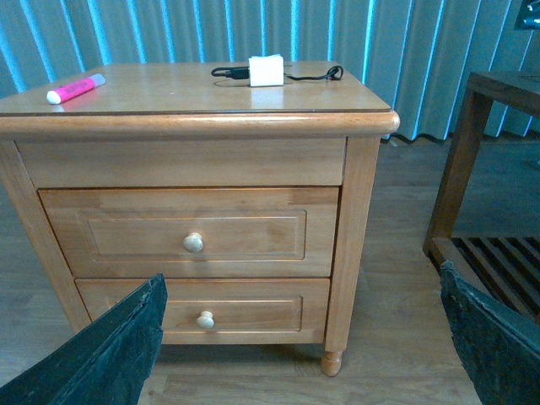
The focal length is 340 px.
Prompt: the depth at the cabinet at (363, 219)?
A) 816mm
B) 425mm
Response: B

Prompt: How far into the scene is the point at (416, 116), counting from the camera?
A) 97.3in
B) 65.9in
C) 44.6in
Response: B

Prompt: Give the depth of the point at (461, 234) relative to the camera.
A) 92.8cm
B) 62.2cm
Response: A

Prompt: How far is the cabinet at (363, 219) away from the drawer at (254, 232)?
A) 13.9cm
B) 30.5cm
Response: A

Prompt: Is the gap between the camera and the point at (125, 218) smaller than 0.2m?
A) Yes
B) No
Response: B

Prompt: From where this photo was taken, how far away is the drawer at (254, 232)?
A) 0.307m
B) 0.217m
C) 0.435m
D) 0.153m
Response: C

